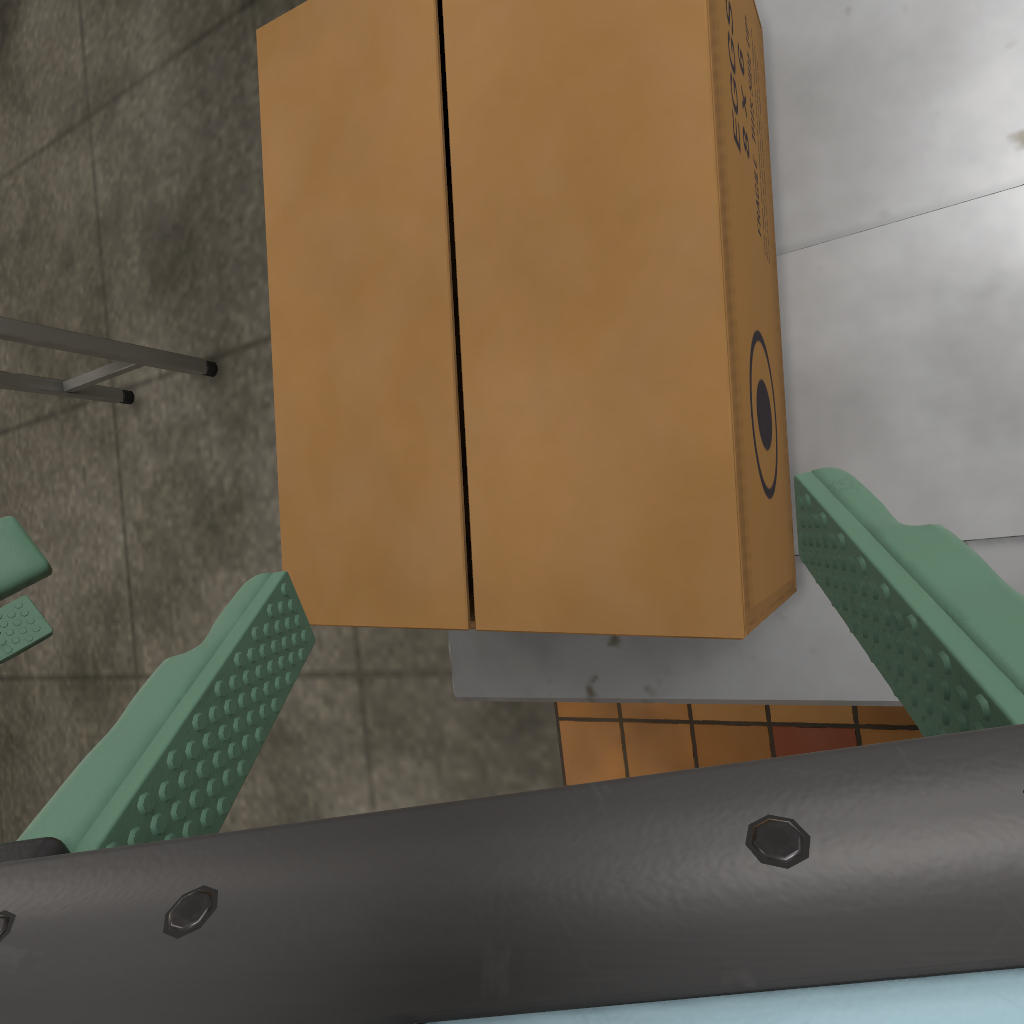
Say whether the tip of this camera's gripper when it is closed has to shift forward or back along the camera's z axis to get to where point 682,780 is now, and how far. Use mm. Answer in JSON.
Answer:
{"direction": "back", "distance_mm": 91}

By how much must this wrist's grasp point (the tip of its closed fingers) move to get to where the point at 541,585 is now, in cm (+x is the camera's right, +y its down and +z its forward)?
(0.8, 2.2, 15.6)

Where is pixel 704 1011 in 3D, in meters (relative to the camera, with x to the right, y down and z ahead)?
(0.012, 0.032, 0.044)

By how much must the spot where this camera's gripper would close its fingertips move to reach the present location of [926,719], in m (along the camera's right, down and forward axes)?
(0.053, 0.018, -0.055)

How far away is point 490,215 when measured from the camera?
319 mm

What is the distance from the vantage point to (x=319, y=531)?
0.373m

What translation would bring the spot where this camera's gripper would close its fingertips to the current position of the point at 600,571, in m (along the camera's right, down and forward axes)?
(0.032, 0.014, 0.142)

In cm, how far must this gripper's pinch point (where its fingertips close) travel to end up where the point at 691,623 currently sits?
14.4

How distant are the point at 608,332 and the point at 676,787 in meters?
0.253

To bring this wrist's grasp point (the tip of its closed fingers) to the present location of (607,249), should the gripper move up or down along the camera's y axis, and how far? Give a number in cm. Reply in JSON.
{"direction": "up", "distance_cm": 12.2}

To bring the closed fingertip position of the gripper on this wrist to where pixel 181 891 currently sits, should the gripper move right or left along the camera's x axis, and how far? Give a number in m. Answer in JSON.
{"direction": "left", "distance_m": 0.036}

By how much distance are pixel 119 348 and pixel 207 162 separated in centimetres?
57.4

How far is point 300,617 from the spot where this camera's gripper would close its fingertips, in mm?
55

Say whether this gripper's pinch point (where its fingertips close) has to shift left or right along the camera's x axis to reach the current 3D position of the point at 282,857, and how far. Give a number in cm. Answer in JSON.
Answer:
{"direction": "left", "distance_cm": 2.7}

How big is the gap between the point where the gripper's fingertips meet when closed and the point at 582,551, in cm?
14.8

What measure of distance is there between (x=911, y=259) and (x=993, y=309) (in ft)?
0.163

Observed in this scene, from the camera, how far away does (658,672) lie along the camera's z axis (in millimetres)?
454

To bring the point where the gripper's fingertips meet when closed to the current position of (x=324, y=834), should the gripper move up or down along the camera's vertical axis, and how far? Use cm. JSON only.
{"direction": "down", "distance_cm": 1.9}

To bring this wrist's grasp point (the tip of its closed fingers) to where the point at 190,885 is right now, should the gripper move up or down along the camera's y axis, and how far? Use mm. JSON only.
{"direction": "down", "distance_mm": 23}

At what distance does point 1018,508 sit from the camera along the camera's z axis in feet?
1.170
